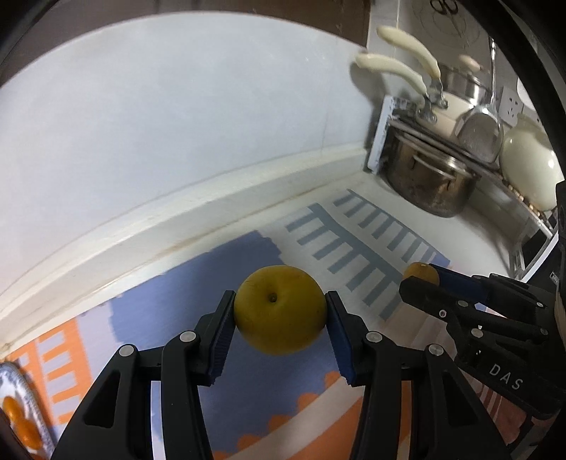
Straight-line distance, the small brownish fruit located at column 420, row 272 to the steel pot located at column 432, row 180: 24.5 cm.
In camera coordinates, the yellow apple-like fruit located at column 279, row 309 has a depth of 9.4 cm.
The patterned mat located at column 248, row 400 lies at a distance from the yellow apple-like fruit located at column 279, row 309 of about 9.8 cm.
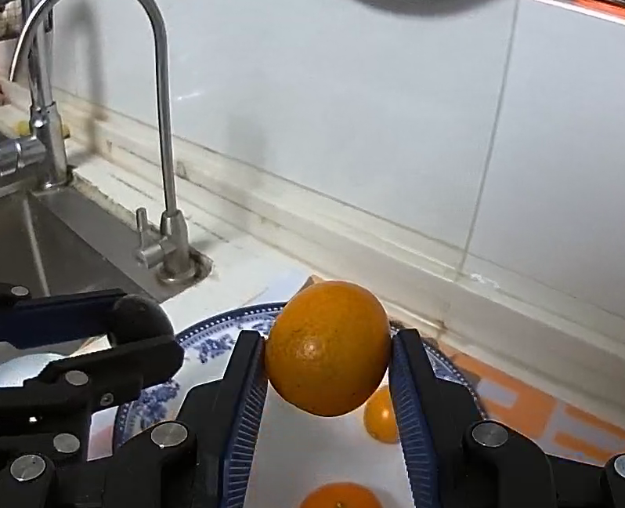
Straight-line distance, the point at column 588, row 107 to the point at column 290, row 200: 26.0 cm.
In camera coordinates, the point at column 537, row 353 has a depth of 31.5 cm.
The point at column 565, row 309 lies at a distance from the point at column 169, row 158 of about 31.5 cm.
